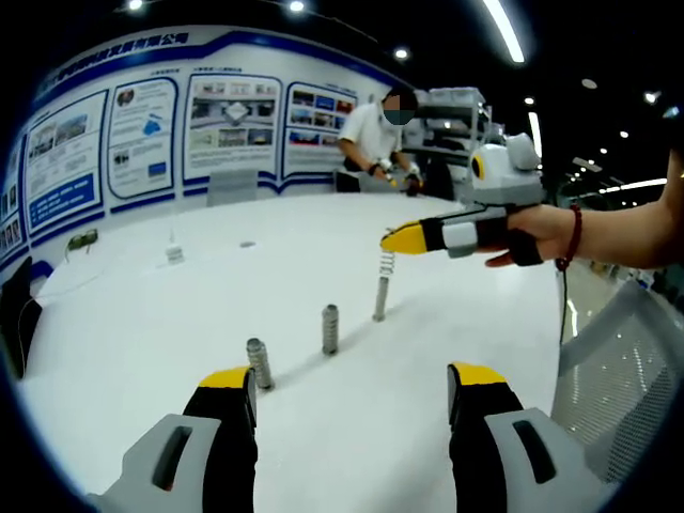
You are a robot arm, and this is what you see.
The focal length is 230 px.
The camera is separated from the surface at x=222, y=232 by 22 inches.
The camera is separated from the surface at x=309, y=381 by 7 inches.
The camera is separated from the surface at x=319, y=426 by 6 inches.
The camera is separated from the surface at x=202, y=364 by 7 inches.
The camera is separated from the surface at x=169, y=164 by 54 inches.
